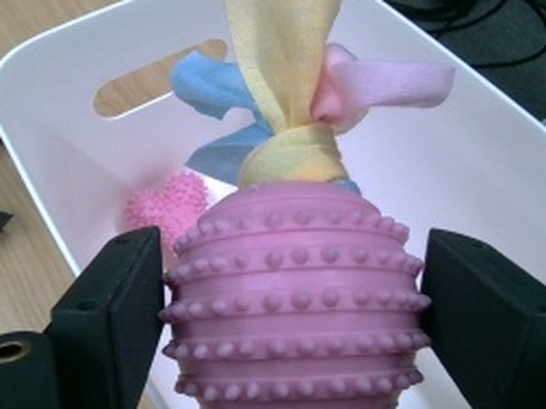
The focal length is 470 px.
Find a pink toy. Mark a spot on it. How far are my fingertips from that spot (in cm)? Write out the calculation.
Where the fingertips would meet: pixel (292, 273), depth ≈ 11.2 cm
Pink toy: pixel (291, 312), depth ≈ 7.6 cm
Forward = object depth - fingertip depth = 7.6 - 11.2 = -3.6 cm
Right of the fingertips ≈ -0.3 cm
Down from the fingertips ≈ 0.4 cm
Distance = √(forward² + right² + down²) = √((-3.6)² + (-0.3)² + 0.4²) = 3.6 cm
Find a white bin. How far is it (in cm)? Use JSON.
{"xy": [460, 165], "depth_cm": 23.4}
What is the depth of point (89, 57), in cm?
22.1
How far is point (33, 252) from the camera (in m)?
0.315
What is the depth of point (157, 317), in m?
0.093
